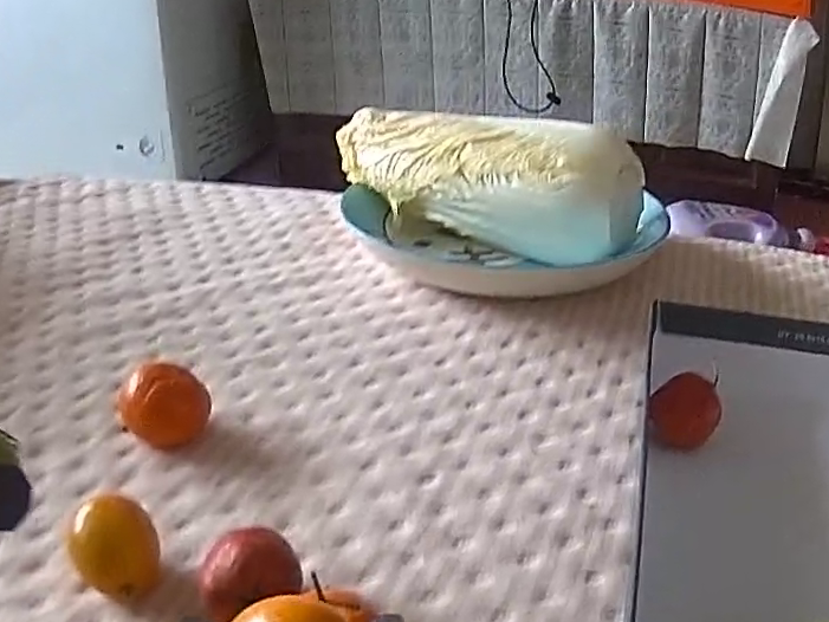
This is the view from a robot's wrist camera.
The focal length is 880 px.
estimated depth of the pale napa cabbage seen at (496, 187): 482 mm
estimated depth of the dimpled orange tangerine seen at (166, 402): 371 mm
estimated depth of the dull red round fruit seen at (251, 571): 277 mm
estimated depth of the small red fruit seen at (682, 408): 337 mm
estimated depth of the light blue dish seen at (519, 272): 444 mm
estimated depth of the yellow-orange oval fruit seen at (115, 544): 296 mm
